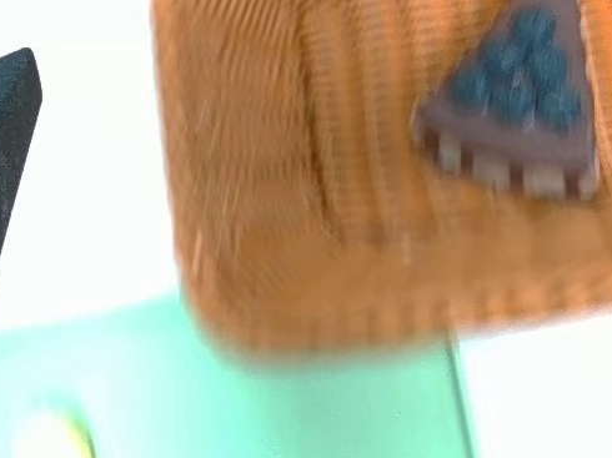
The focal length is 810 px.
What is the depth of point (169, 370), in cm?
38.9
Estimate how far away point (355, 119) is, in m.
0.381
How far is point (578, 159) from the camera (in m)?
0.324
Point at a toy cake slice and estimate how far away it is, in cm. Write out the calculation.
Position in the image: (502, 126)
Edge pixels: (442, 83), (586, 70)
Apparent size = √((586 − 442)² + (83 − 70)²) = 145 px
True size ≈ 5.8 cm
Depth = focal length × true size / apparent size = 810 × 5.8 / 145 = 32.4 cm
